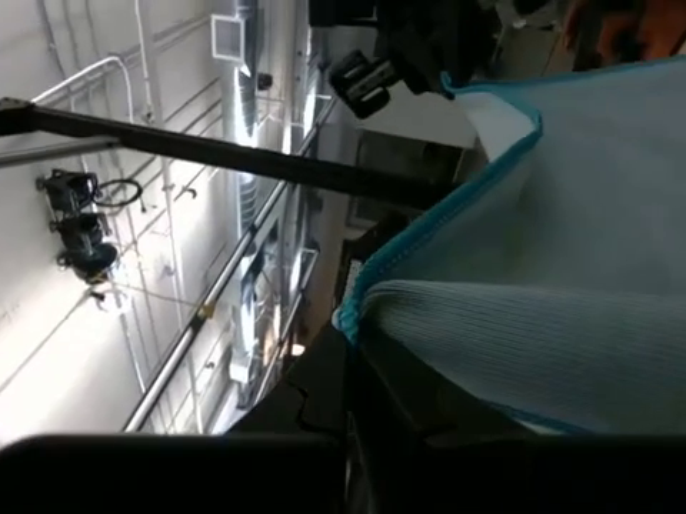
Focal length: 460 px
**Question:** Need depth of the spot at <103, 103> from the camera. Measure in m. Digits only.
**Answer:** 3.053

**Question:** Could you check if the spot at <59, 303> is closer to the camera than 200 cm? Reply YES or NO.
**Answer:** NO.

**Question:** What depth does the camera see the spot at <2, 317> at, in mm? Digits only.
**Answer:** 2496

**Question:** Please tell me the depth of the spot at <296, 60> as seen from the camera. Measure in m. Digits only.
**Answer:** 4.893

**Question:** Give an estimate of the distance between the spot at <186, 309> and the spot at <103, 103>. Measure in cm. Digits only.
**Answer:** 219.2

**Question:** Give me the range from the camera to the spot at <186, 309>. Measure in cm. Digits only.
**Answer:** 455.4

